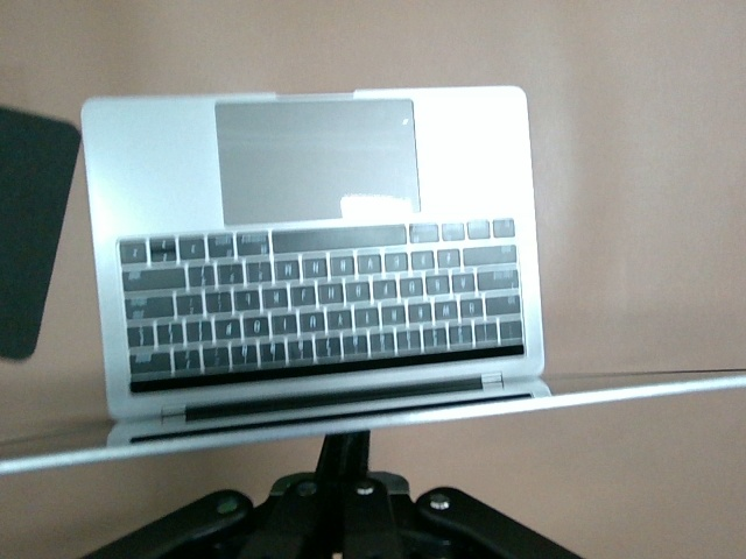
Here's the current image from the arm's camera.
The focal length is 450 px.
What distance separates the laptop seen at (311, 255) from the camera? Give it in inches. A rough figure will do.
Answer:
12
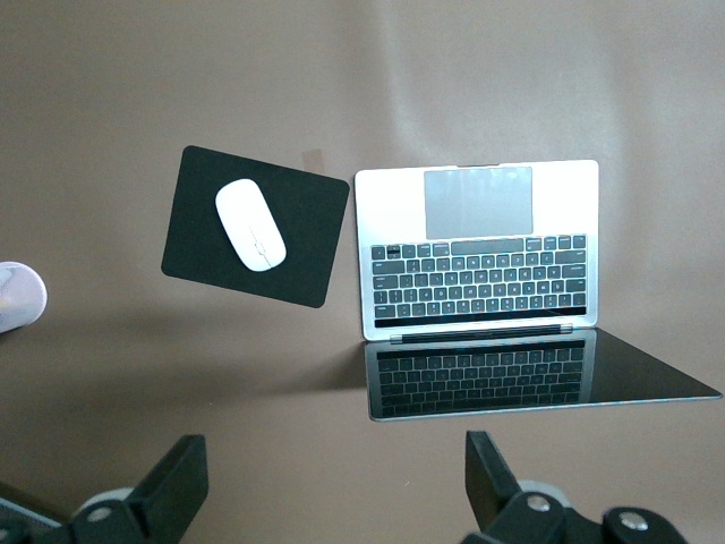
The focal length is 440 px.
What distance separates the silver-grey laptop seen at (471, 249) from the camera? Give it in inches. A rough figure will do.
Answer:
22
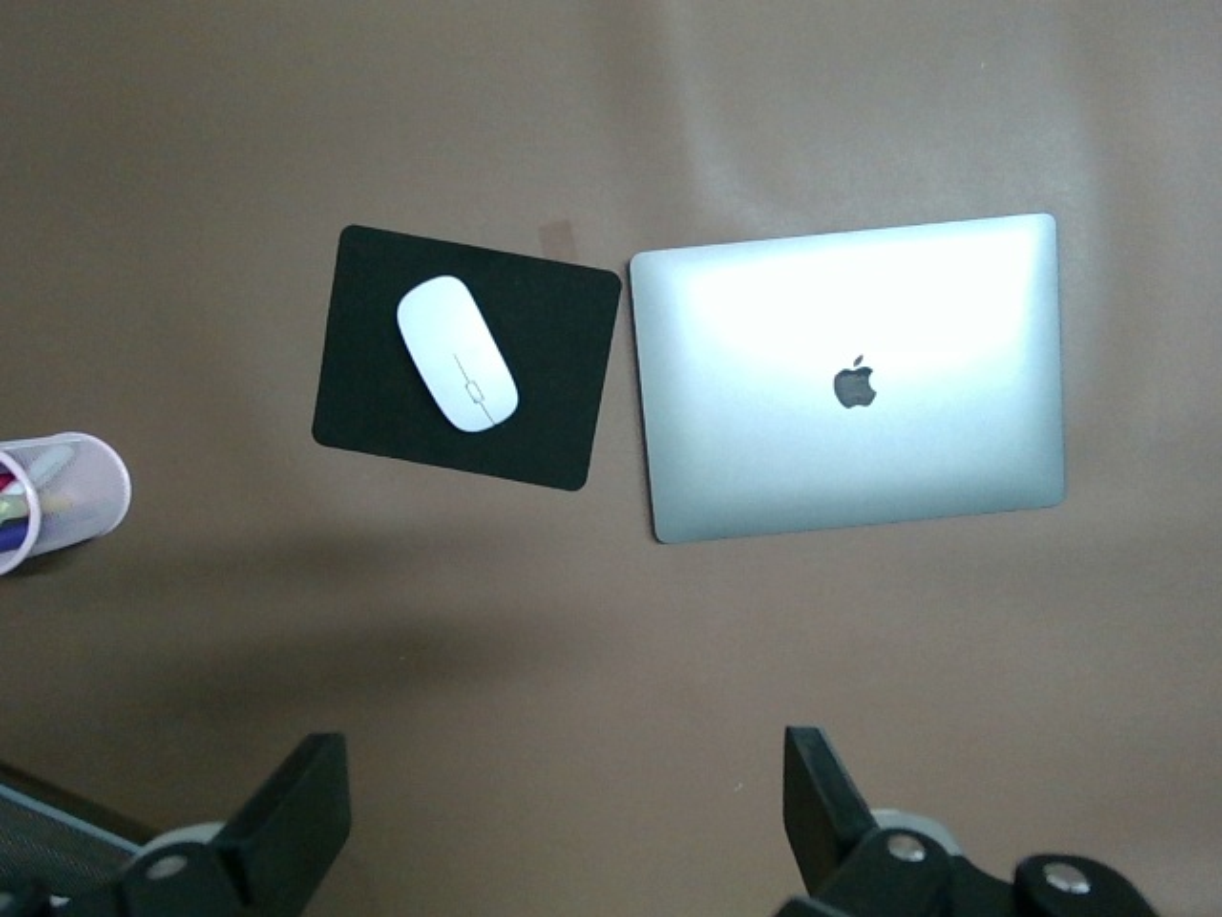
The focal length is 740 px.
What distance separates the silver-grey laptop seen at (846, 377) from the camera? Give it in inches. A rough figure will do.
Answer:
21
